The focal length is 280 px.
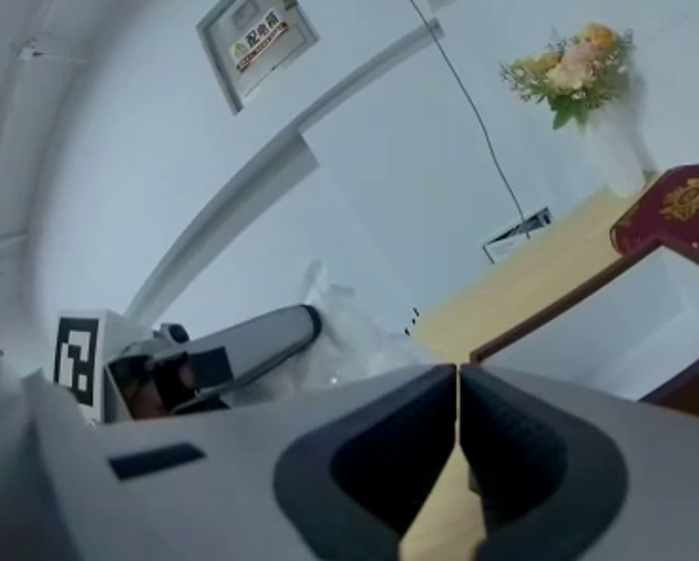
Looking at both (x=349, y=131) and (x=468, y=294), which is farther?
(x=349, y=131)

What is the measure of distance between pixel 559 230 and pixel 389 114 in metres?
0.742

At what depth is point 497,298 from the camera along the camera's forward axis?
46.5cm

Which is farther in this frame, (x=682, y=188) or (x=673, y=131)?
(x=673, y=131)

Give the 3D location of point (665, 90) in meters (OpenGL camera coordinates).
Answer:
(0.405, 0.245, -0.169)

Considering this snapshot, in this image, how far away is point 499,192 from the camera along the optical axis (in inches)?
34.67

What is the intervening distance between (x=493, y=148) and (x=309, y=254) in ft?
2.901

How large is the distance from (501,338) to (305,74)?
111.7 centimetres

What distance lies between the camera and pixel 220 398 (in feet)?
0.628

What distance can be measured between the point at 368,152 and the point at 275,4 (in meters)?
0.798

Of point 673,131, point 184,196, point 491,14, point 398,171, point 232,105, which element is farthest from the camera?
point 184,196

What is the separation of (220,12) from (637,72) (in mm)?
1650

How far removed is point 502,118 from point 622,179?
1.964ft

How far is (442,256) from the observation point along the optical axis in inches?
41.83

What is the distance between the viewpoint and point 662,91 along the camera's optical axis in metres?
0.177

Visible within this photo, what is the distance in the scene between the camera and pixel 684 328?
13.3cm

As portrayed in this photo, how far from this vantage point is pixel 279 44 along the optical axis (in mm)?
976

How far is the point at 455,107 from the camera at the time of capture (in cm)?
82.1

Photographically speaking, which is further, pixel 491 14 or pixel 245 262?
pixel 245 262

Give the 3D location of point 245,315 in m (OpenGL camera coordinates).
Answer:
(-0.545, -0.188, -1.586)

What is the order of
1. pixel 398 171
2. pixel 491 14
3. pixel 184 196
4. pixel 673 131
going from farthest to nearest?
pixel 184 196, pixel 398 171, pixel 491 14, pixel 673 131

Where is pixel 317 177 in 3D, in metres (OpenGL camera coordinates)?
(-0.146, 0.415, -1.167)

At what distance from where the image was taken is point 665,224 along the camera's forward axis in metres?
0.178
